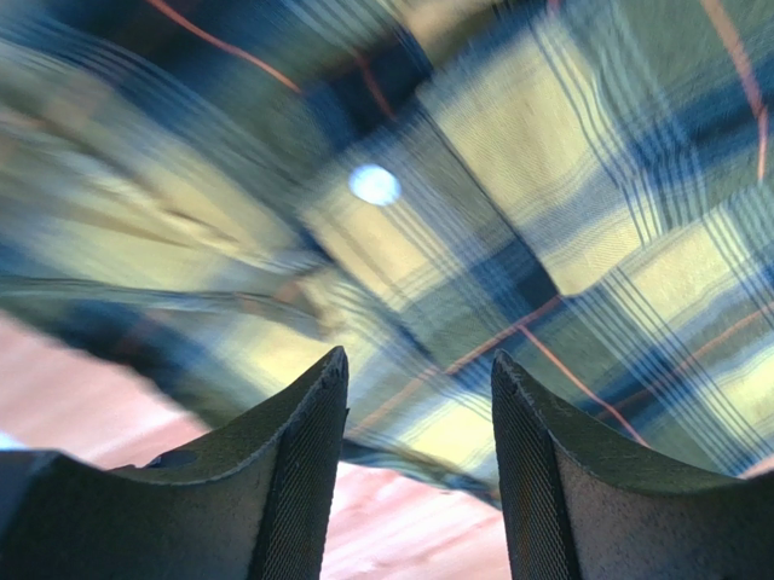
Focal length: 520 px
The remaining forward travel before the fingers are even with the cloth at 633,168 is 9 cm.
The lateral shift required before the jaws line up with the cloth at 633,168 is 8 cm right.
